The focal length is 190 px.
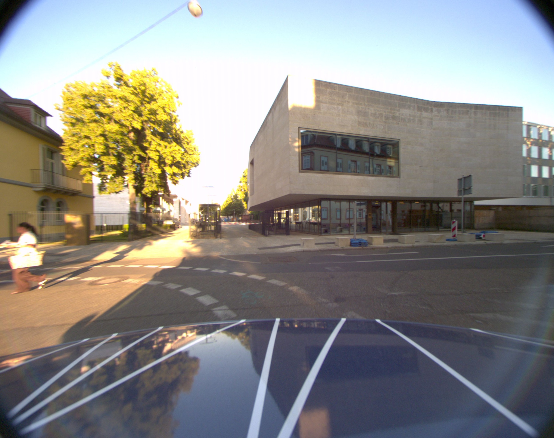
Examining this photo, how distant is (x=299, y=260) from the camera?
8.25 meters

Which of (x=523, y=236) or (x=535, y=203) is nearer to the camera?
(x=523, y=236)

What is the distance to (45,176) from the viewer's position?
1445 cm

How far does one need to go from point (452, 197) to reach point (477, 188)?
7.60 ft

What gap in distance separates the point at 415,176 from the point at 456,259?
908cm

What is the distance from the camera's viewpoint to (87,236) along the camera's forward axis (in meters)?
12.2

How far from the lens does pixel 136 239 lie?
14604 millimetres

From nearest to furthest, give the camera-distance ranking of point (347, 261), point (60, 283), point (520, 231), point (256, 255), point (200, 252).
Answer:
1. point (60, 283)
2. point (347, 261)
3. point (256, 255)
4. point (200, 252)
5. point (520, 231)

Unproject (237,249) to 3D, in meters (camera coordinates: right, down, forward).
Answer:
(-2.31, 1.60, 10.99)

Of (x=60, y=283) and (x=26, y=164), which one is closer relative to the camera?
(x=60, y=283)

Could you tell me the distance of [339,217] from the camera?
32886 millimetres

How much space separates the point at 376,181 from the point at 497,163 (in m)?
11.4

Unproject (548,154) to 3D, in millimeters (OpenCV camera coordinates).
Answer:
(46765, -11448, 33619)

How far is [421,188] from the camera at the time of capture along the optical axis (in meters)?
14.9

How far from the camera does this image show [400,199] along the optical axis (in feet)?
50.5

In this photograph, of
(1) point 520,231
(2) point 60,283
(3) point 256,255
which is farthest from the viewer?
(1) point 520,231

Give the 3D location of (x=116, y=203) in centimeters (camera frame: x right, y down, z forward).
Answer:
(-3944, -443, 4746)

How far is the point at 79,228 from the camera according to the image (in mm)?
12026

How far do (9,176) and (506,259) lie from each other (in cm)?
2620

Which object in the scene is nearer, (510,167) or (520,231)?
(510,167)

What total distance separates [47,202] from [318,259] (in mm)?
20689

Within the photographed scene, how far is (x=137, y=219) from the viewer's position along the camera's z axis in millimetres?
14745

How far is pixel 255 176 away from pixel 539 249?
67.2 feet
